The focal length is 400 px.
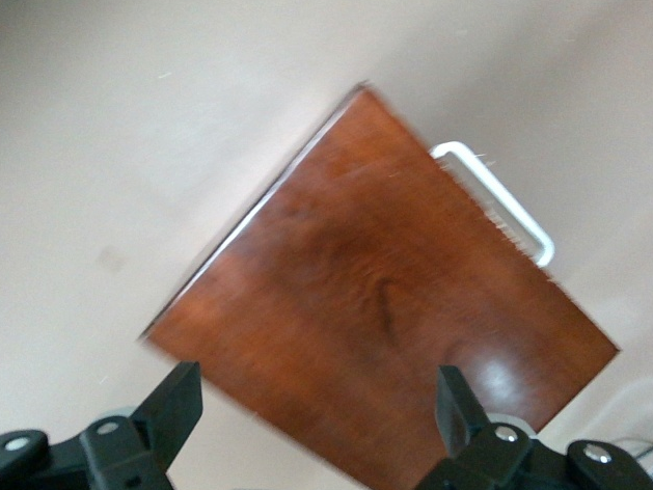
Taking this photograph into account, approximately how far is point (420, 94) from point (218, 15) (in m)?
0.254

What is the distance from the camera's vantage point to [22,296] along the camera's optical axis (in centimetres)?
49.3

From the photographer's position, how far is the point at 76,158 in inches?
18.37

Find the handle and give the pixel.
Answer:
(504, 193)

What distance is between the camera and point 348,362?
33.5 centimetres

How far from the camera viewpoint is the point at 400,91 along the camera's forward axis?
495 mm

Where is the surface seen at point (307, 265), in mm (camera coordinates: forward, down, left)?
(312, 16, 14)

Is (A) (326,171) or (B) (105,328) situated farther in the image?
(B) (105,328)

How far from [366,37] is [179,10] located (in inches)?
8.45

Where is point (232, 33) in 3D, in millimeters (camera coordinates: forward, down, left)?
(458, -241, 108)

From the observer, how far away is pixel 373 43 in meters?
0.479

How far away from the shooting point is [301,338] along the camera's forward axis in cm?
32.5

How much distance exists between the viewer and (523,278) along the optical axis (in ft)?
1.115

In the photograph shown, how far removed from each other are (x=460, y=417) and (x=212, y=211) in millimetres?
433

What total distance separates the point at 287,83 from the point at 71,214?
0.302 metres

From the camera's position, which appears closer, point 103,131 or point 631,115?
point 103,131

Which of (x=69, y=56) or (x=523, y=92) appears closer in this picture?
(x=69, y=56)

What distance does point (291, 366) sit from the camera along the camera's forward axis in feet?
1.080
